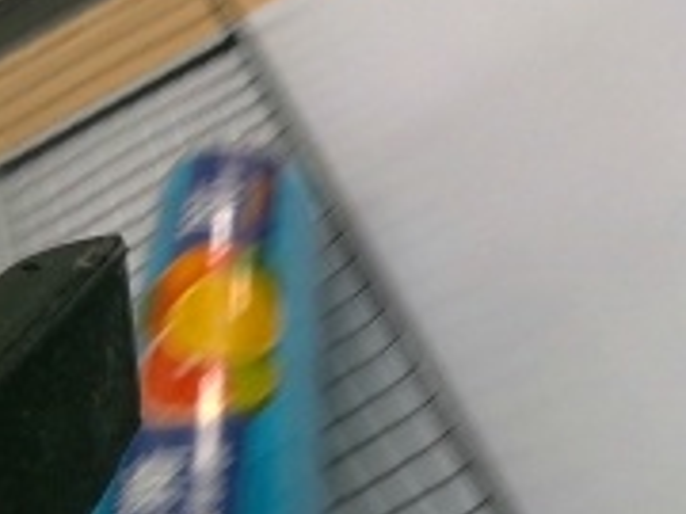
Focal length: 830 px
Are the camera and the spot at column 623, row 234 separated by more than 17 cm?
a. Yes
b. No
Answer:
a
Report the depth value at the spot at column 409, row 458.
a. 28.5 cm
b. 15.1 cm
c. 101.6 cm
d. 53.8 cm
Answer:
a
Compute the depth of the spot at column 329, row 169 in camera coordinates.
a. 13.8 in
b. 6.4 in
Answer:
a
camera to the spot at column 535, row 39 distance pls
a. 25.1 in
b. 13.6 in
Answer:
b
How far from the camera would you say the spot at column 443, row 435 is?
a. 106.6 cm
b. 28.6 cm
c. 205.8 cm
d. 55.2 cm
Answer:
b
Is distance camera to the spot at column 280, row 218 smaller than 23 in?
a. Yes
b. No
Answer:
a
